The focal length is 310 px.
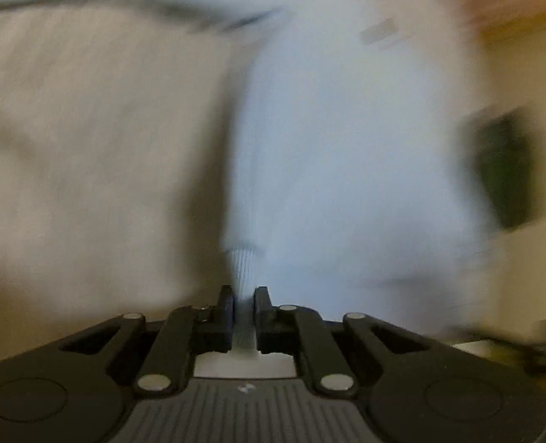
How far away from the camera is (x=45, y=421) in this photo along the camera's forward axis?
0.039 meters

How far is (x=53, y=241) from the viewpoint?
0.399 feet

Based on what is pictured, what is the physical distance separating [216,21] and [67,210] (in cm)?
17.3

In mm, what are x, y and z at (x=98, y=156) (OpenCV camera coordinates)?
(-89, -34, 140)

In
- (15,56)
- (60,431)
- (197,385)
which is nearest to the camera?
(60,431)

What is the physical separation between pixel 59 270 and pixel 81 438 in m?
0.109

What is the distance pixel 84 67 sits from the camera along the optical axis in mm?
133

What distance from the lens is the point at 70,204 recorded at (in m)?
0.129

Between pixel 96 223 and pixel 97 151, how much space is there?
0.124ft

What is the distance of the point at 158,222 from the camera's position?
0.518 feet

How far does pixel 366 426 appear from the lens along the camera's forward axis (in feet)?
0.164

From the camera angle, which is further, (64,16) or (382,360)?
(64,16)

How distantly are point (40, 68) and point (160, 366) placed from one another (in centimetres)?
16.0

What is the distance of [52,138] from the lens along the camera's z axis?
123 mm

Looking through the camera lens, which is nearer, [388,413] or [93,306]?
[388,413]

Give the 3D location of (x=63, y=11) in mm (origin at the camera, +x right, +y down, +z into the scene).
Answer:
(-120, -126, 121)

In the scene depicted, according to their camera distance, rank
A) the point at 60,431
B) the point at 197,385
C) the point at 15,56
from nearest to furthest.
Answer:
the point at 60,431
the point at 197,385
the point at 15,56

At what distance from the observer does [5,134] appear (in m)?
0.106

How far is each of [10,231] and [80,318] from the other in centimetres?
5.6

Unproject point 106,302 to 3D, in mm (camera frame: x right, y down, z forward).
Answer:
(-82, 41, 136)

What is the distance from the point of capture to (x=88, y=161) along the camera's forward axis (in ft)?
0.445

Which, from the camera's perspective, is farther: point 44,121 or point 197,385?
point 44,121

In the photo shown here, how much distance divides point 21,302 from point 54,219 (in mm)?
45
